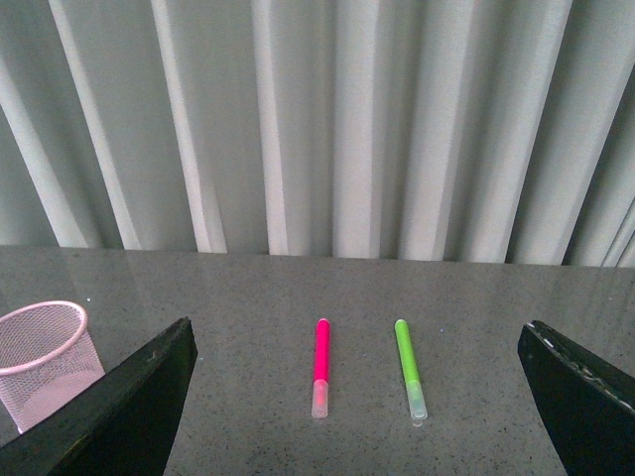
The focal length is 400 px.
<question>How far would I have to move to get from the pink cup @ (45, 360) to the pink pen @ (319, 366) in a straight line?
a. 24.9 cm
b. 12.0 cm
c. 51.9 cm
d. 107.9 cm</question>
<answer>a</answer>
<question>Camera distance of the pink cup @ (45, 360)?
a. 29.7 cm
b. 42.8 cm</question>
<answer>a</answer>
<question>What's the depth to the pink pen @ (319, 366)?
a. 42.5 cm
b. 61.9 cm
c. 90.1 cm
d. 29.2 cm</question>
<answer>a</answer>
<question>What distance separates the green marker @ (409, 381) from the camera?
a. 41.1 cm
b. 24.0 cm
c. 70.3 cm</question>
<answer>a</answer>
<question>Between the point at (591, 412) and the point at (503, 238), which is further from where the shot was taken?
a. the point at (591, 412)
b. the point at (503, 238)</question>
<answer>b</answer>
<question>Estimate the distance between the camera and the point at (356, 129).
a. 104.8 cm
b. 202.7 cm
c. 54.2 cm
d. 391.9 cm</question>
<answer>c</answer>
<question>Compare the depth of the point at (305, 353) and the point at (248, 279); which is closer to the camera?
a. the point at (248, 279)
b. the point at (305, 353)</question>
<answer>b</answer>
